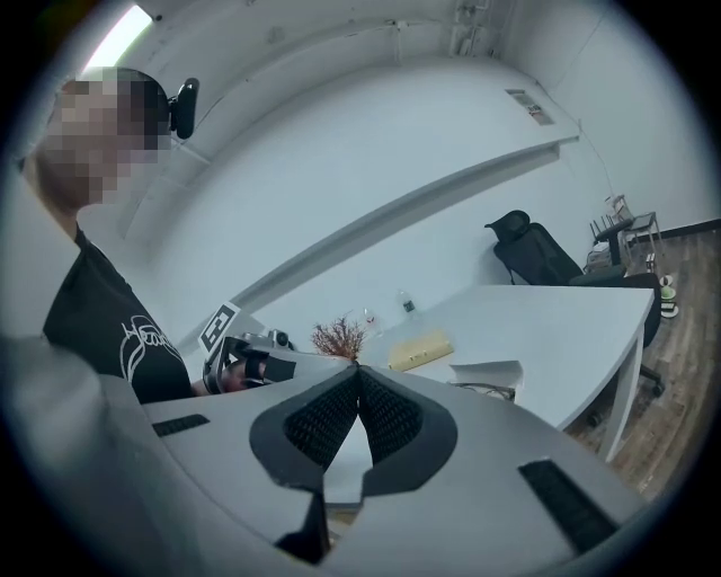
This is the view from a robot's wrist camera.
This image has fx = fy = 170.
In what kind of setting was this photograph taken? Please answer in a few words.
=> An indoor room with white walls
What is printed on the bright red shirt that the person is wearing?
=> The shirt is black rather than bright red, and it bears a white printed design with lettering.
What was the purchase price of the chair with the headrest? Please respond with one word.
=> Unknown
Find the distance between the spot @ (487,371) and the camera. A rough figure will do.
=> 11 inches
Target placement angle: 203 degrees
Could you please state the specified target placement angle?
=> The specified target placement angle is 203 degrees.
